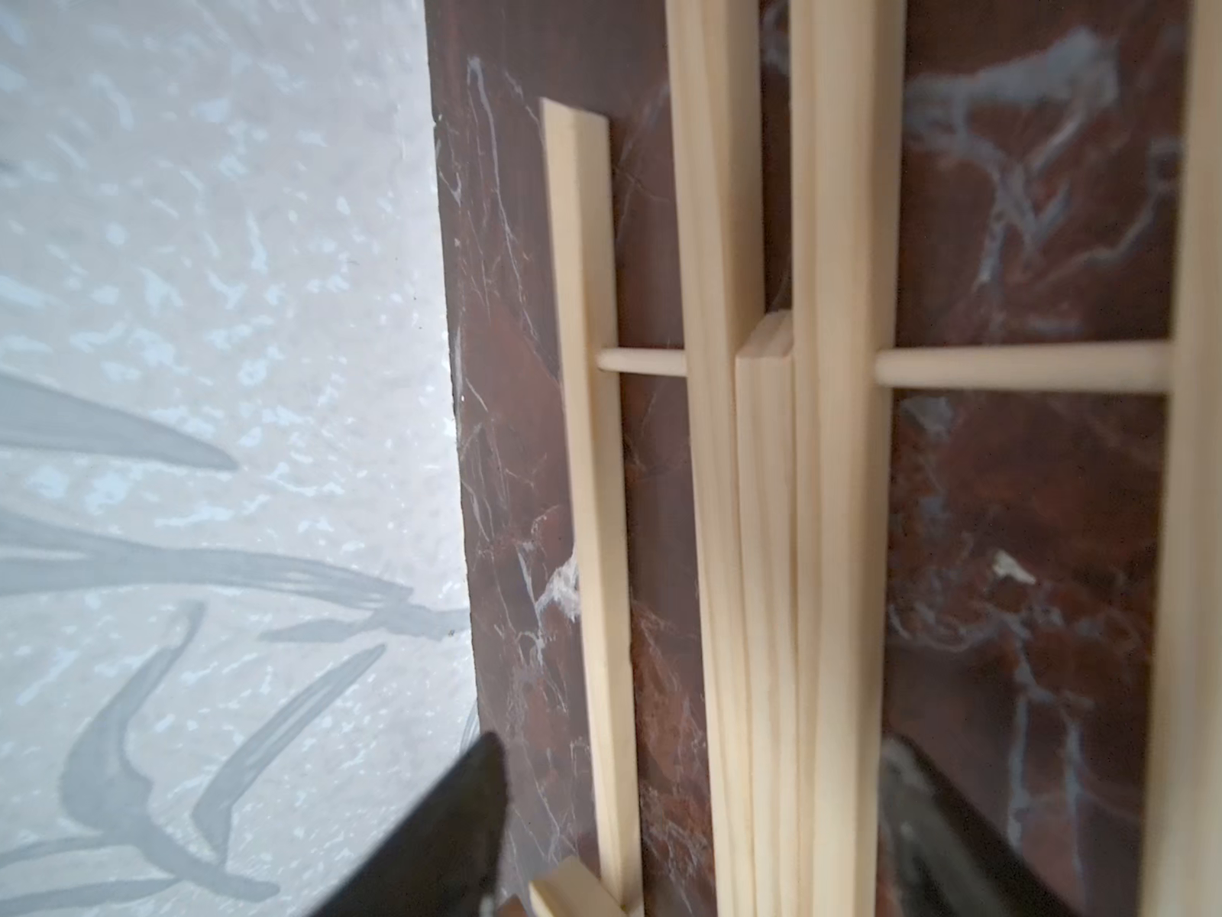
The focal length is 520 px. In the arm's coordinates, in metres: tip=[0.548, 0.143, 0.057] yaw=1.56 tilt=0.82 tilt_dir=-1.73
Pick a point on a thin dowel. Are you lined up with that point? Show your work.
Thin dowel: at (1020, 368)
Going straight down, the gripper lands at: (795, 668)
Error right in the picture ≈ 0.028 m
Error up in the picture ≈ 0.065 m
Picture right, in the arm's axes = (cos(yaw), sin(yaw)) = (cos(1.56), sin(1.56)) = (0.011, 1.000)
Picture up, in the arm's axes = (-sin(yaw), cos(yaw)) = (-1.000, 0.011)
Move = error right * picture right + error up * picture up = 0.028 * (0.011, 1.000) + 0.065 * (-1.000, 0.011) = (-0.065, 0.029) m
New position = tip + move = (0.548, 0.143) + (-0.065, 0.029) = (0.483, 0.172) m
Length of the move = sqrt((-0.065)^2 + 0.029^2) = 0.071 m
Lined up (within 0.02 m)? 0.071 >= 0.02, so no
